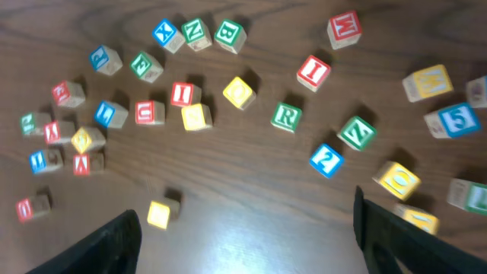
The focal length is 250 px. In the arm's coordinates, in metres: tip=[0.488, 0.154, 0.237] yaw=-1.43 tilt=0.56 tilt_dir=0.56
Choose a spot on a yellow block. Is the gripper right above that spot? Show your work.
Yellow block: pixel (431, 79)
Where the gripper would land: (286, 176)
Offset right in the picture ≈ 0.158 m
Offset up in the picture ≈ 0.110 m
Picture right, in the arm's axes = (cos(yaw), sin(yaw)) = (cos(-1.43), sin(-1.43)) = (0.140, -0.990)
Picture up, in the arm's axes = (-sin(yaw), cos(yaw)) = (0.990, 0.140)
Move = offset right · picture right + offset up · picture up = 0.158 · (0.140, -0.990) + 0.110 · (0.990, 0.140) = (0.131, -0.141) m
Target = tip + move = (0.488, 0.154) + (0.131, -0.141) = (0.619, 0.013) m
Distance to move = √(0.131² + (-0.141)²) = 0.192 m
Lined up (within 0.02 m)? 0.192 ≥ 0.02, so no
